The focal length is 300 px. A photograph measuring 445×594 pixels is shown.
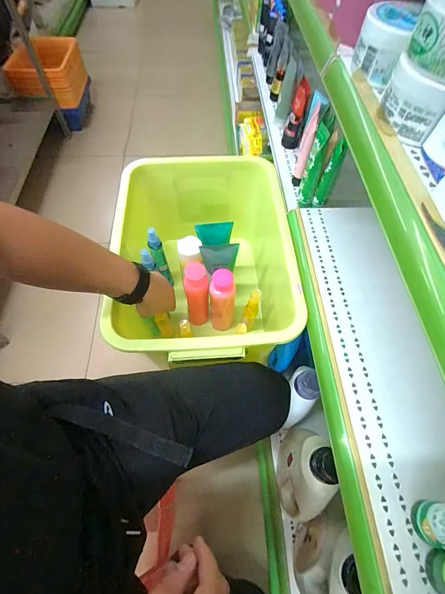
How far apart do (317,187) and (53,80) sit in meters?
1.606

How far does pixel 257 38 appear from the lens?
1.099 metres

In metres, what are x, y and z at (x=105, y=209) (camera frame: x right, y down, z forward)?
(-0.769, -0.577, 1.968)

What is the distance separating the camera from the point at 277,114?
0.840 metres

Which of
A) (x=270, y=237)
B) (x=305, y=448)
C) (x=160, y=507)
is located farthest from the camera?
(x=270, y=237)

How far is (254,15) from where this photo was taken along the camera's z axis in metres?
1.067

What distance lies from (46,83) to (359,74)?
69.15 inches

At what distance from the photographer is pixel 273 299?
0.847 metres

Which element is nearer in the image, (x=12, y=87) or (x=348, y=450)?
(x=348, y=450)

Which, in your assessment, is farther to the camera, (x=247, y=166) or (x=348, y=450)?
(x=247, y=166)

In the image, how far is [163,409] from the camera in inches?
16.94

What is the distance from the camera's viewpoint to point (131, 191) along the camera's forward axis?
2.663 ft

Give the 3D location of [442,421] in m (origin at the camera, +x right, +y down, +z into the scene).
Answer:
(0.335, 0.190, 0.453)

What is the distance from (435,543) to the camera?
36.7 centimetres

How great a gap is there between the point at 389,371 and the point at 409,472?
0.142 m

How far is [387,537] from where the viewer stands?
377 mm

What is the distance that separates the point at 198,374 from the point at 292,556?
1.768 feet

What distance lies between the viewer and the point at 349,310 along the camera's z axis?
53.6cm

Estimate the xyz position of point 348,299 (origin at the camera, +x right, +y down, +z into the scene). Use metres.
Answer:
(0.231, 0.005, 0.547)

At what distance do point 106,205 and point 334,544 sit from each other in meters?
1.998

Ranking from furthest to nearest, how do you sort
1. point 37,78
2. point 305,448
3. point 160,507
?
point 37,78
point 160,507
point 305,448

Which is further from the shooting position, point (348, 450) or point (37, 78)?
point (37, 78)

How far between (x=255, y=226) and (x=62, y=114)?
57.38 inches
